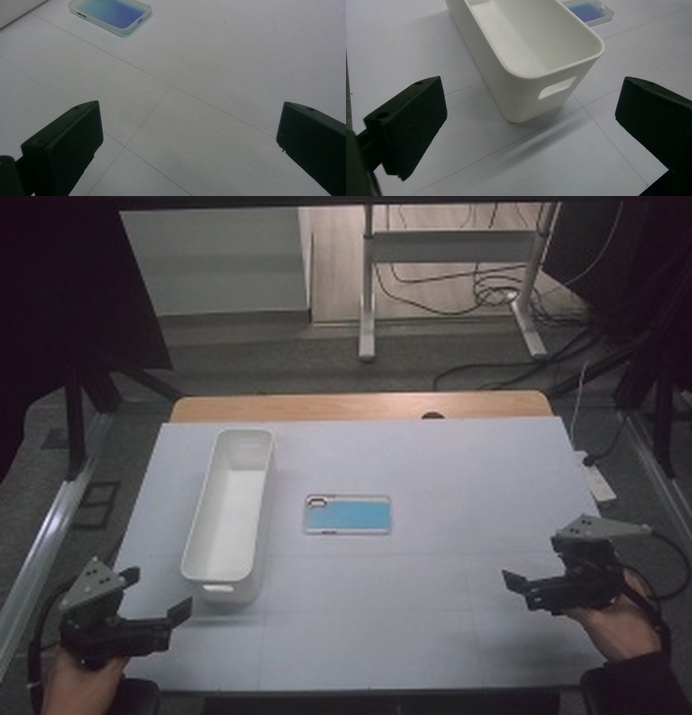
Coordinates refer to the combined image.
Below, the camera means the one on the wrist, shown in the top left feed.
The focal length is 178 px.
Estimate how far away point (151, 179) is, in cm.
17.6
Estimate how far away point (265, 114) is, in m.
0.20
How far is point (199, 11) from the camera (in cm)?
29.6
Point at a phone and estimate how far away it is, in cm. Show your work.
Pixel: (110, 12)
Endpoints: (81, 18), (147, 18)
Span in pixels = 147 - 81 = 66 px
Real span ≈ 11.7 cm
Depth = focal length * real span / span in pixels = 178 * 11.7 / 66 = 31.6 cm
